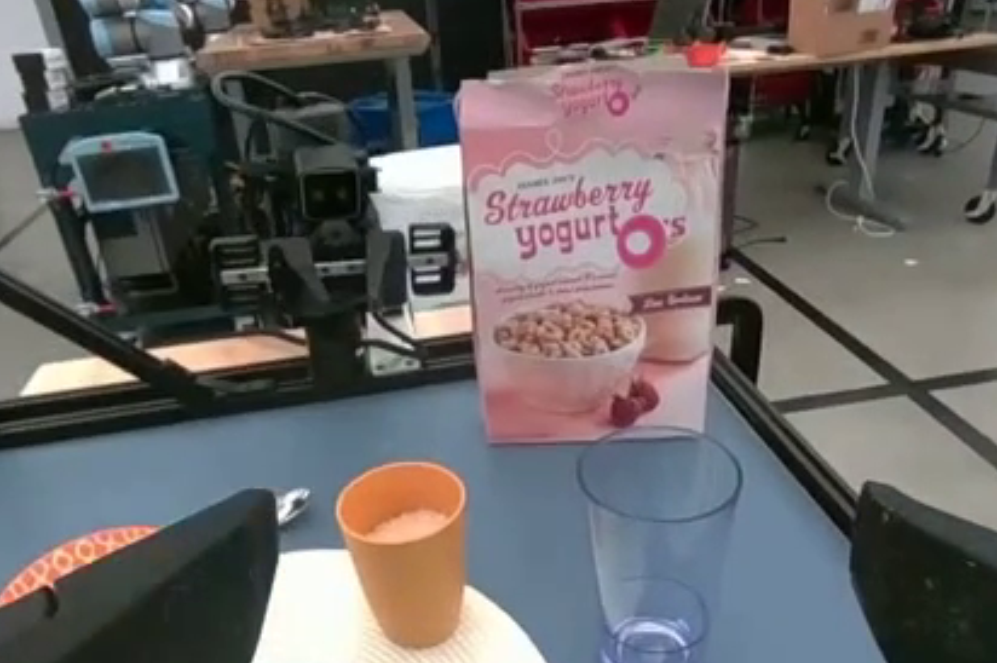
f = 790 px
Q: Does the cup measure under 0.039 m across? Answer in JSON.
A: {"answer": false}
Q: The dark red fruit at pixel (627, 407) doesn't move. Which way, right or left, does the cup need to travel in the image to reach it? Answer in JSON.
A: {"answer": "right"}
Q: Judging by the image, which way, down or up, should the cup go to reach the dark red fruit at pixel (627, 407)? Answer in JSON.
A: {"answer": "up"}
